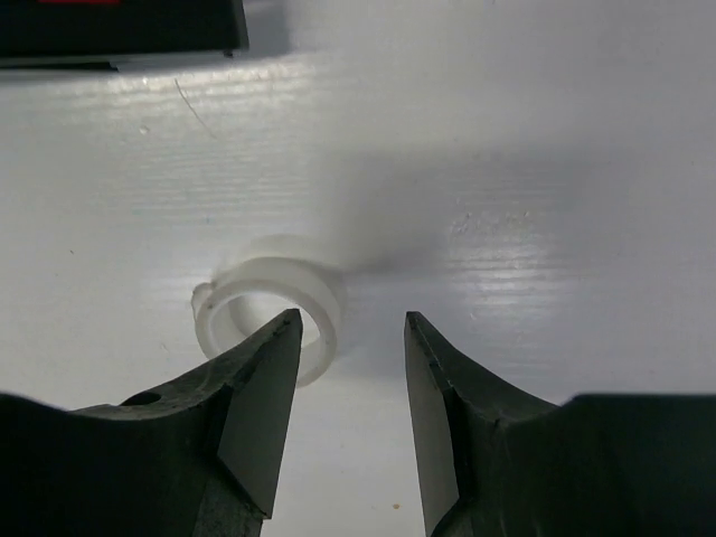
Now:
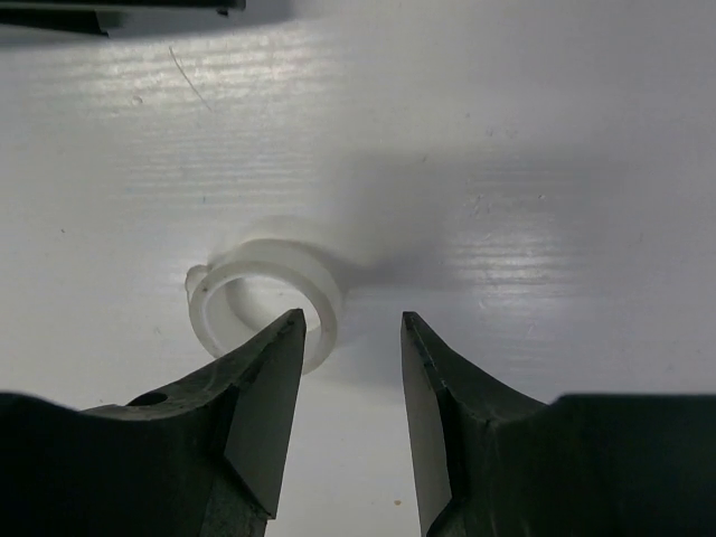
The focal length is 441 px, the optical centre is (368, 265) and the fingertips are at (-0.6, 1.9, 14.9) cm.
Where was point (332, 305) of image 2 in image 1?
[331, 320]
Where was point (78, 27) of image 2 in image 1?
[91, 64]
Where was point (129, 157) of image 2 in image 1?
[136, 181]
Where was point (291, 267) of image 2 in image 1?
[292, 285]
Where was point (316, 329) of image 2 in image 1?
[316, 341]
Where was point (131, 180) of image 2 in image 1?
[137, 203]
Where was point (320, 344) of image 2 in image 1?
[321, 355]
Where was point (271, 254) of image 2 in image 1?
[273, 272]
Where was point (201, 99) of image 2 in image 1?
[205, 127]
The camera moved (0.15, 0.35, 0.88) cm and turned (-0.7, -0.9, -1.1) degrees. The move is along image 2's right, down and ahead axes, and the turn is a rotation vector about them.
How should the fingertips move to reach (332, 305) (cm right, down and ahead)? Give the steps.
In image 1: (331, 320)
Lens distortion: small
Without the rotation = (331, 320) rotated by (0.7, 0.9, 1.1) degrees = (337, 314)
Disparity in y = 314 − 305 = 9 px, too small to triangulate
Depth ≈ 15.6 cm
Right of the camera = (x − centre x) × depth / focal length = (332 − 368) × 15.6 / 441 = -1.3 cm
Down from the camera = (y − centre y) × depth / focal length = (305 − 265) × 15.6 / 441 = 1.4 cm
From the fingertips = (right, down, depth) − fingertips = (-1.3, 1.4, 15.6) − (-0.6, 1.9, 14.9) = (-0.7, -0.5, 0.7) cm
If I closed now, would that point be between the fingertips? maybe
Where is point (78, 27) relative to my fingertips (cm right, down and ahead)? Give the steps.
In image 1: (91, 64)
Lens distortion: small
Without the rotation = (91, 64) rotated by (0.7, 0.9, 1.1) degrees = (103, 54)
Disparity in y = 54 − 27 = 27 px
Pixels from centre = 54 − 265 = -211 px
Depth = (focal length × move down − pixels from centre × move ahead) / disparity = (441 × 0.35 − (-211) × 0.88) / 27 = (154.35 − (-185.68)) / 27 = 340.03 / 27 = 12.6 cm
Right of the camera ≈ -8.4 cm
Down from the camera ≈ -6.9 cm
From the fingertips = (right, down, depth) − fingertips = (-8.4, -6.9, 12.6) − (-0.6, 1.9, 14.9) = (-7.8, -8.8, -2.3) cm
If I closed now, would that point be between the fingertips? no
